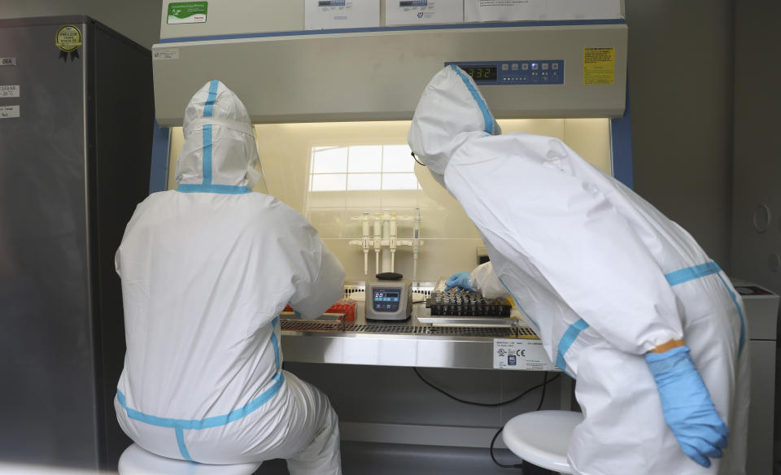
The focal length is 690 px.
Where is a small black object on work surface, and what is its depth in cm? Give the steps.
Pixel: (466, 304)
Edge pixels: (425, 302), (511, 307)
Span in pixels = √((511 − 425)² + (307 − 302)²) = 86 px
Actual span ≈ 23.8 cm
Distance from the camera = focal length × actual span ÷ span in pixels = 690 × 23.8 ÷ 86 = 191.0 cm
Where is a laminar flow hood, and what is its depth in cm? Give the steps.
Pixel: (399, 71)
Edge pixels: (155, 75), (624, 65)
Span in pixels = √((624 − 155)² + (75 − 65)²) = 469 px
Actual span ≈ 133.9 cm
Distance from the camera = focal length × actual span ÷ span in pixels = 690 × 133.9 ÷ 469 = 197.0 cm
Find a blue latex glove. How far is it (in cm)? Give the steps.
Pixel: (687, 406)
Edge pixels: (665, 352), (709, 466)
Span in pixels = √((709 − 665)² + (466 − 352)²) = 122 px
Actual span ≈ 21.2 cm
Distance from the camera = focal length × actual span ÷ span in pixels = 690 × 21.2 ÷ 122 = 119.9 cm
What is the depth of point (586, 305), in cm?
124.1
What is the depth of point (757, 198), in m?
2.207
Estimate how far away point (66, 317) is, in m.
1.954
